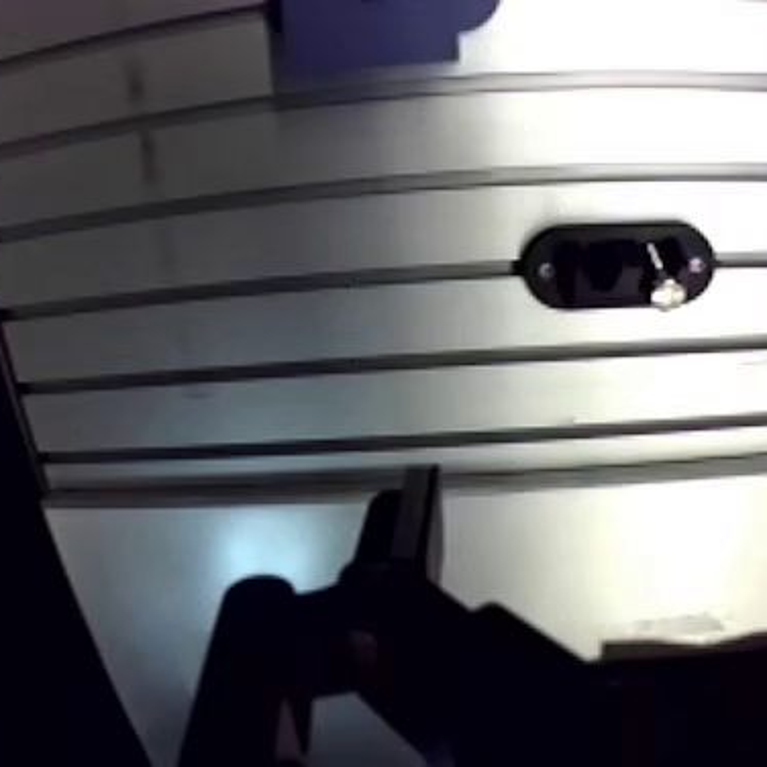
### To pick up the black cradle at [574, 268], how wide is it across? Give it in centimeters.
4.5 centimeters

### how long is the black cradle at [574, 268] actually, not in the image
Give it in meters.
0.110 meters

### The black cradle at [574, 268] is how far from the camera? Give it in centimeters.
39.9 centimeters

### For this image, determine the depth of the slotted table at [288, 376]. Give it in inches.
17.3 inches

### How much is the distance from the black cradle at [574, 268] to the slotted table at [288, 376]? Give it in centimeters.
17.3 centimeters

